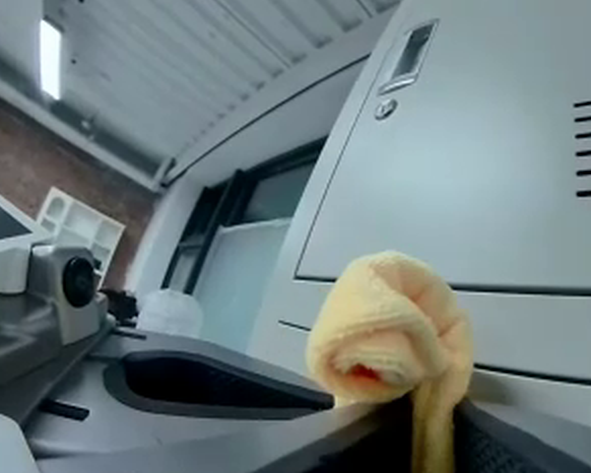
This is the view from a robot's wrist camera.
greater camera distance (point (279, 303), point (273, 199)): Point (273, 199).
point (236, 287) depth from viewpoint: 228.4 centimeters.
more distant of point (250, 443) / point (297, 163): Point (297, 163).
